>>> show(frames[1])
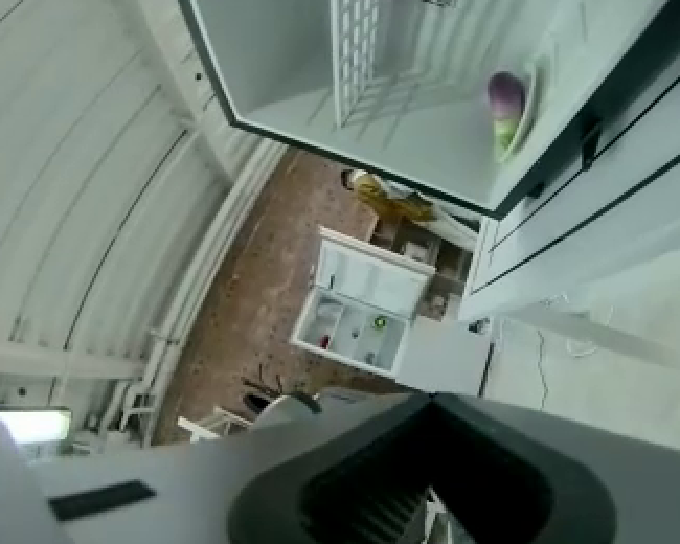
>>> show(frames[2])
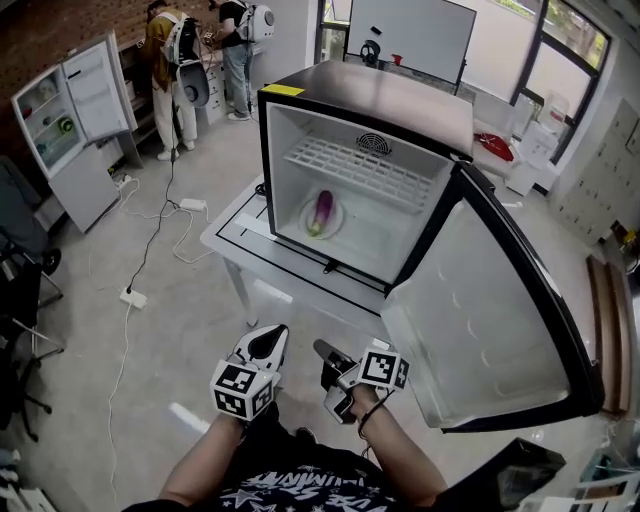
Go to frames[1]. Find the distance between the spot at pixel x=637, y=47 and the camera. 0.13 meters
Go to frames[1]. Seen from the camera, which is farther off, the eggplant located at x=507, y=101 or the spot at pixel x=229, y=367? the spot at pixel x=229, y=367
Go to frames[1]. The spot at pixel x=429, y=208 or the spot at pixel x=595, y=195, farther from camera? the spot at pixel x=429, y=208
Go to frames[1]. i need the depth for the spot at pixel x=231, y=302 3.14 meters
